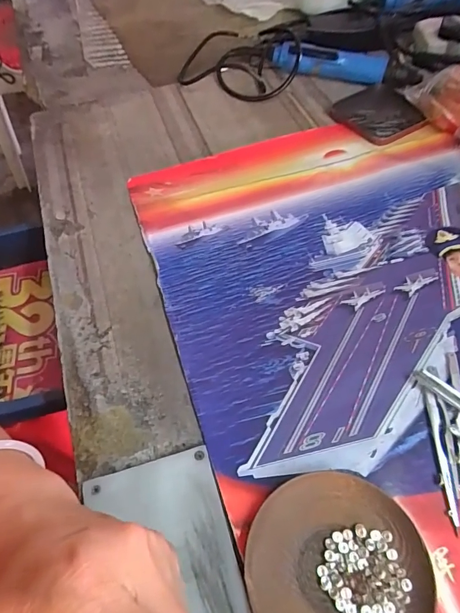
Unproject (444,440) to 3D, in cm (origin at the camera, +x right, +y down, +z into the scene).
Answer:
(16.5, 10.3, 30.7)

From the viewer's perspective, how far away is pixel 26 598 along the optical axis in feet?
0.412

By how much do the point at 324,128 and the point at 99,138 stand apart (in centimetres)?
30.3

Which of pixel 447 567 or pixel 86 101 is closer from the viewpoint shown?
pixel 447 567

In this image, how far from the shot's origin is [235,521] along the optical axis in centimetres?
28.1

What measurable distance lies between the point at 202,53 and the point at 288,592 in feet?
2.244

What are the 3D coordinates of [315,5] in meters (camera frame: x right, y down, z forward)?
(0.134, -0.473, 0.626)

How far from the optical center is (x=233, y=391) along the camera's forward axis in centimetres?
33.6

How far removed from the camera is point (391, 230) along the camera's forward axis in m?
0.431

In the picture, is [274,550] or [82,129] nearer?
[274,550]

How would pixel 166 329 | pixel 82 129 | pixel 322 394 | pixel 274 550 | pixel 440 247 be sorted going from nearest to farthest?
pixel 274 550, pixel 322 394, pixel 166 329, pixel 440 247, pixel 82 129

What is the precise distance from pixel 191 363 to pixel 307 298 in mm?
129

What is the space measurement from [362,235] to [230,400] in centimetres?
23.0

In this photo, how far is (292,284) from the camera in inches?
15.56

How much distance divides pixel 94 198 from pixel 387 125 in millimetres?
393

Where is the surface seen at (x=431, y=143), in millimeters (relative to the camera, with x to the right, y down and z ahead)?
(254, -206, 503)

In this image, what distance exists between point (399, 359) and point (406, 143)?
30.6 cm

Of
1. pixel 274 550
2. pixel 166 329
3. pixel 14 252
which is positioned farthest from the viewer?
pixel 14 252

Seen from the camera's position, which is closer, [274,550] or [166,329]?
[274,550]

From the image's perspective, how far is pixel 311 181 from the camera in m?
0.471

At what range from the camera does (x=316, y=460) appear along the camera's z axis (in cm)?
30.4

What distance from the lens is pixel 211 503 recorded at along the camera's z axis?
0.287m

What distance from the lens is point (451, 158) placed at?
0.485 meters
